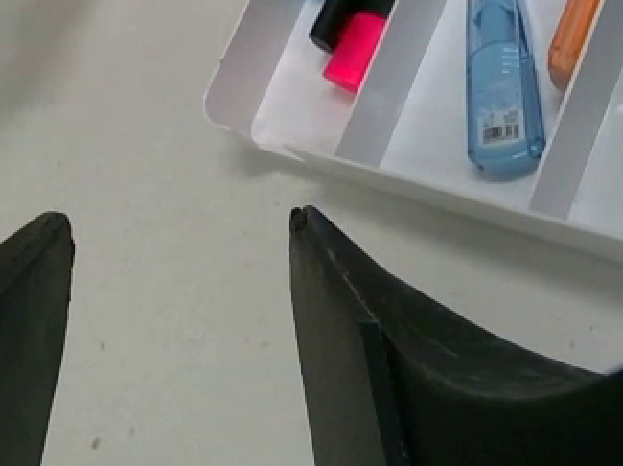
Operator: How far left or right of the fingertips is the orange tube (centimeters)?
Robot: It comes to 13.5 centimetres right.
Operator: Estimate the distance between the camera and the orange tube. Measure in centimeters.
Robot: 26.3 centimetres from the camera.
